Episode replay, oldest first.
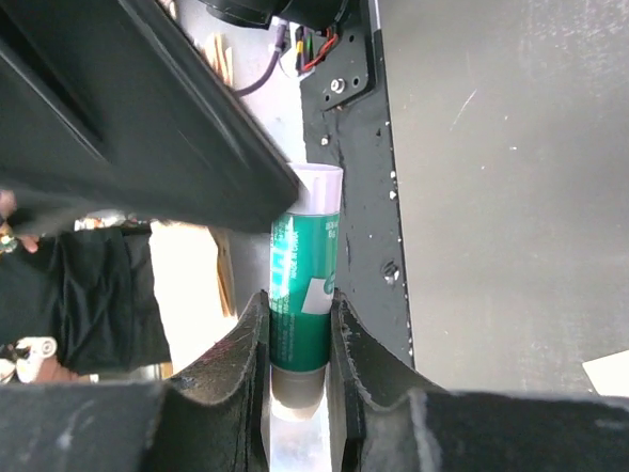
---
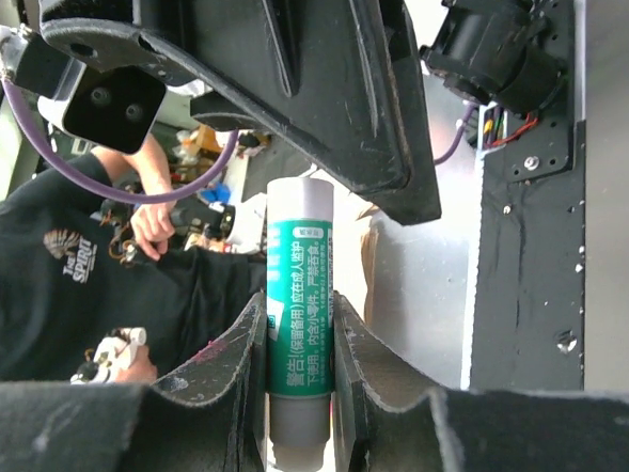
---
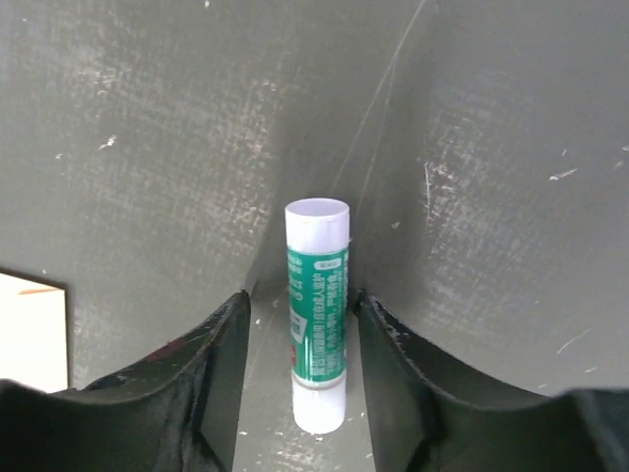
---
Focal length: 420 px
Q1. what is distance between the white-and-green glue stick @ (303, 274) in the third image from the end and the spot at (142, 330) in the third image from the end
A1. 0.942 m

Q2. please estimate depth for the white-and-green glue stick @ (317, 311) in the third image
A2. 0.132 m

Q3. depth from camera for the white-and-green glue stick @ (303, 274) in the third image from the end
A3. 0.117 m

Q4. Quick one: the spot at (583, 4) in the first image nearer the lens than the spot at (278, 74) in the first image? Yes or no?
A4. yes

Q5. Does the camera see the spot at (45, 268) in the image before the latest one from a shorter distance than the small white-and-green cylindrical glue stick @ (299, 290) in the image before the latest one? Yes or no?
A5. no

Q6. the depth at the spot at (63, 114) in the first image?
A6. 0.092 m

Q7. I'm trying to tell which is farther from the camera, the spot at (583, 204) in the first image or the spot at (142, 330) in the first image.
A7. the spot at (142, 330) in the first image

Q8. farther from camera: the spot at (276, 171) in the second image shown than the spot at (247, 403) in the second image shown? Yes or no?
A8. yes

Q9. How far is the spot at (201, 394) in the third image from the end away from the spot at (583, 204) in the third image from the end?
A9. 0.249 m

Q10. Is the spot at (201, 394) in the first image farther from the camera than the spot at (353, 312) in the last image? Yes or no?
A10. no

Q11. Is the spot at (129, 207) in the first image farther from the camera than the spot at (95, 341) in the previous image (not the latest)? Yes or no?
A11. no

